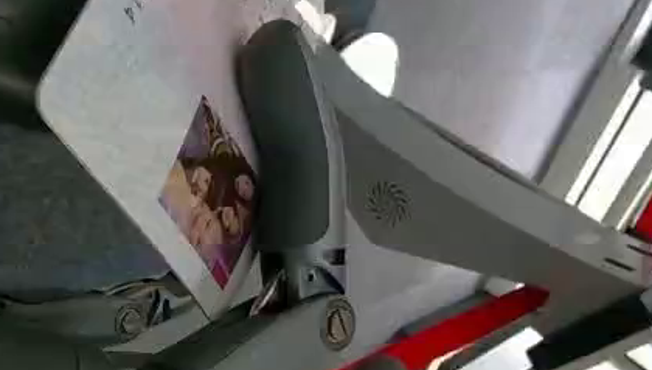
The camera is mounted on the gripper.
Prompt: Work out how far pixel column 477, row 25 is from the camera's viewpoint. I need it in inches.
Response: Approximately 92.3 in.

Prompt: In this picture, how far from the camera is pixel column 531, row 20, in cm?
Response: Approximately 261.3 cm.

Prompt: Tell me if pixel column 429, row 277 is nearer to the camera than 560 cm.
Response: Yes.

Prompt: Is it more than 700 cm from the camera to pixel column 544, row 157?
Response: No.

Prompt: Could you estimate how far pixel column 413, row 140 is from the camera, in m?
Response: Approximately 1.435 m.

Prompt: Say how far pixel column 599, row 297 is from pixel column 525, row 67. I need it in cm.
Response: Approximately 186.5 cm.

